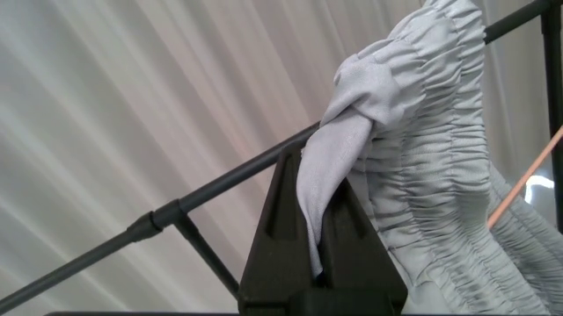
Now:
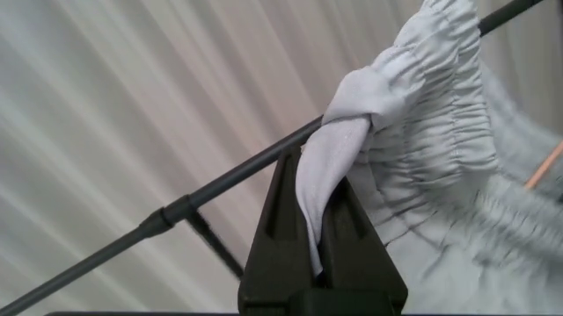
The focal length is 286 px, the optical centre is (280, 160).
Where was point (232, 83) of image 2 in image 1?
[226, 86]
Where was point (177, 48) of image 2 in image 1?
[170, 49]
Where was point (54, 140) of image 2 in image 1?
[42, 141]
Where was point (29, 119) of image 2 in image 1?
[15, 119]
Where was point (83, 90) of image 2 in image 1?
[72, 90]
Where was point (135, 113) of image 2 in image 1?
[125, 114]
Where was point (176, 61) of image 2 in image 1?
[169, 62]
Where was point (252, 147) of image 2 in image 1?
[245, 150]
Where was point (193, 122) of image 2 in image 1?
[185, 124]
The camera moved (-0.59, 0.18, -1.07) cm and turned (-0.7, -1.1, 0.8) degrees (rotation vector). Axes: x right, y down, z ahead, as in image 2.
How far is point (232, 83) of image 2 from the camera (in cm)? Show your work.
Match in image 1: (226, 86)
Lens distortion: small
Without the rotation = (226, 86) rotated by (0.7, 1.1, -0.8) degrees = (230, 83)
Parallax in x = 230 - 232 = -2 px, too small to triangulate
Depth by eye ≈ 101.4 cm
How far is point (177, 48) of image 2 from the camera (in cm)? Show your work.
Match in image 1: (170, 49)
Lens distortion: small
Without the rotation = (170, 49) rotated by (0.7, 1.1, -0.8) degrees = (174, 47)
Parallax in x = 174 - 177 = -3 px, too small to triangulate
Depth by eye ≈ 94.1 cm
